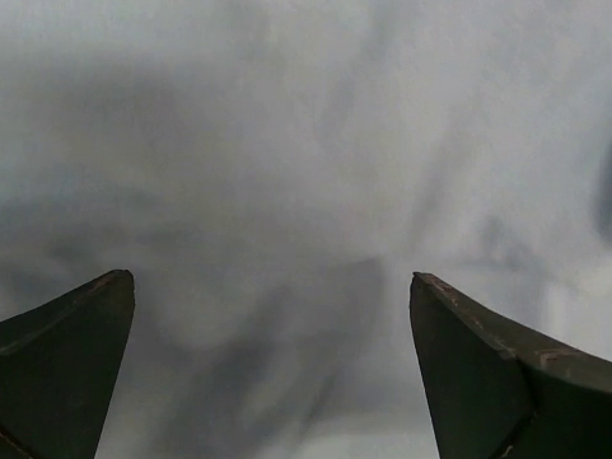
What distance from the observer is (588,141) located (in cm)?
18.6

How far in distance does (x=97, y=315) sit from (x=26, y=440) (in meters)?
0.037

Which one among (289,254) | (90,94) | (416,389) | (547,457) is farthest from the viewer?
(416,389)

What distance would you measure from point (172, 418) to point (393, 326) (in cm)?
8.7

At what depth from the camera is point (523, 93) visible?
0.176 m

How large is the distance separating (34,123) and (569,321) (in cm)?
21.0

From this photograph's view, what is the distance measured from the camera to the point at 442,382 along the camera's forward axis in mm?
120

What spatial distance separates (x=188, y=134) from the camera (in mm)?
151

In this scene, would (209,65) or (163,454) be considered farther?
(163,454)

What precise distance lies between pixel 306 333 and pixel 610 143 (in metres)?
0.133

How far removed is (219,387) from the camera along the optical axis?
0.177 meters

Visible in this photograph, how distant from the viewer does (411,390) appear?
201 mm

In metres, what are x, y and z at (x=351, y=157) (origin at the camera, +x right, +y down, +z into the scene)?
(0.015, -0.024, 0.167)

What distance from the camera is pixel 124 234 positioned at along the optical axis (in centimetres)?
15.4

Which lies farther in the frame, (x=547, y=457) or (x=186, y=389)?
(x=186, y=389)

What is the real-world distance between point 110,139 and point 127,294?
0.152 ft

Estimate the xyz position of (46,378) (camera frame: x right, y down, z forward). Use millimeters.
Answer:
(-52, 30, 97)

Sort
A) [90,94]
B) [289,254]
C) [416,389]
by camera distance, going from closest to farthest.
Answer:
1. [90,94]
2. [289,254]
3. [416,389]

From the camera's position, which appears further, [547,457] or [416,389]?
[416,389]

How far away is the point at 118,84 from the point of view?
0.142 meters

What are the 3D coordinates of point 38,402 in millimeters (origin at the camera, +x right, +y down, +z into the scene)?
(-52, 33, 94)

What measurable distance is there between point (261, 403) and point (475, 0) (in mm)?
157

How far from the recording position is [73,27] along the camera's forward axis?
135 millimetres
